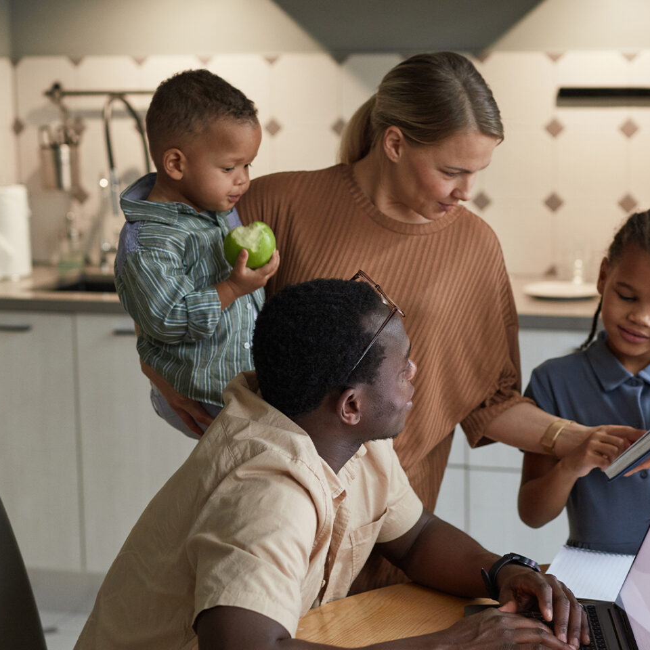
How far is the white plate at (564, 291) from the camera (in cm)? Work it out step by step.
Endpoints: (522, 290), (597, 290)
True size: about 19.4 cm
Size in the image = 597 - 522 = 75 px
Focal length: about 1080 px
Distance = focal length * true size / size in the image = 1080 * 19.4 / 75 = 279.4 cm
